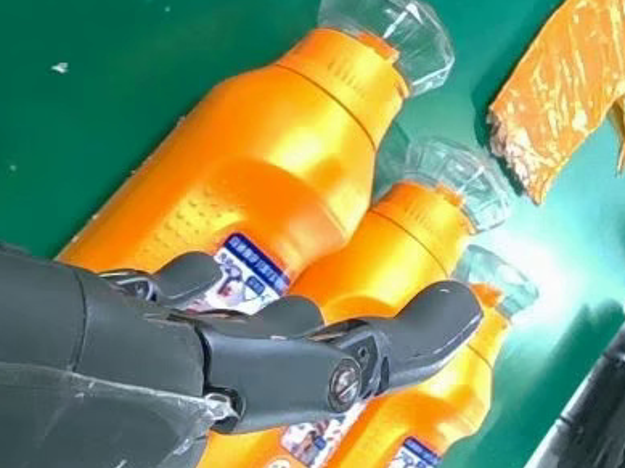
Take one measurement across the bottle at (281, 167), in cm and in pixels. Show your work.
True size ≈ 7.3 cm
Edges: (206, 98), (351, 232)
Size in pixels = √((351 − 206)² + (232 − 98)²) = 197 px
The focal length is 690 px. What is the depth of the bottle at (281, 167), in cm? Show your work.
Distance from the camera = focal length × true size / size in pixels = 690 × 7.3 / 197 = 25.6 cm
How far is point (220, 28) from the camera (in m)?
0.285
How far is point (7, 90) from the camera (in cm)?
23.7
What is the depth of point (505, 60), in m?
0.428
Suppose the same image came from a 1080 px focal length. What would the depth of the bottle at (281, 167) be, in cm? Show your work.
Distance from the camera = focal length × true size / size in pixels = 1080 × 7.3 / 197 = 40.0 cm
